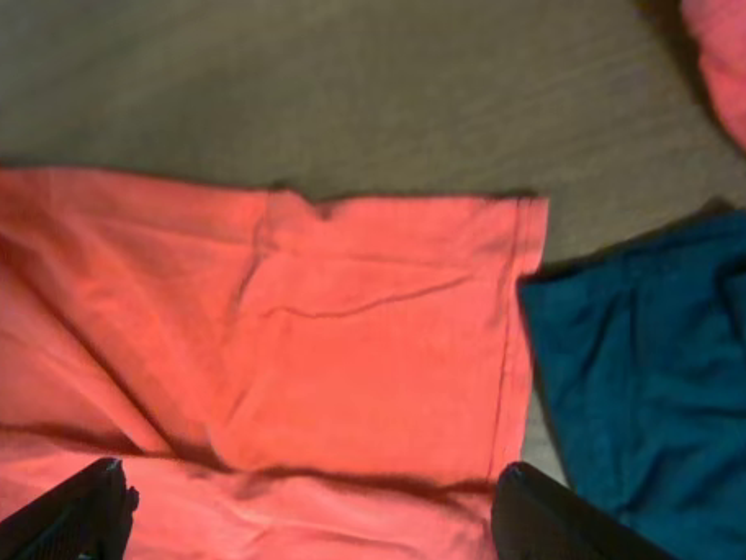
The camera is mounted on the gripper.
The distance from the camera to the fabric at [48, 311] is 37 cm.
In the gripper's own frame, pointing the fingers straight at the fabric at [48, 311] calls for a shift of 19 cm left and 9 cm down.
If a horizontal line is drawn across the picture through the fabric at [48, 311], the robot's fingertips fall below it.
